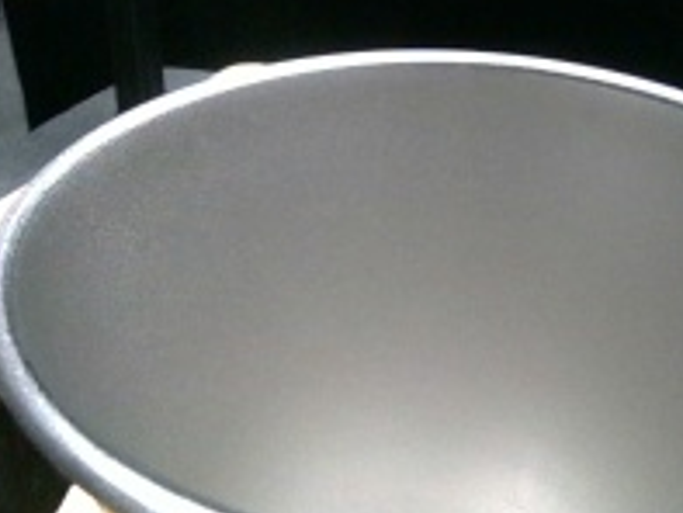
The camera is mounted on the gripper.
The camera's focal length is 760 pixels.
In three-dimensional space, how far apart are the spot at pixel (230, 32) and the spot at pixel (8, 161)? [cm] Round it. About 73 cm
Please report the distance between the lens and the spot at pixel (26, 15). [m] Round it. About 1.36 m
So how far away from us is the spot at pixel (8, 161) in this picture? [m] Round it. About 1.77 m
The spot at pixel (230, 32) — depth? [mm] About 1372 mm
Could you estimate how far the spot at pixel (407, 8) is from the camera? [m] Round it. About 1.18 m
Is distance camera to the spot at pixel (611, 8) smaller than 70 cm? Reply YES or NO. NO
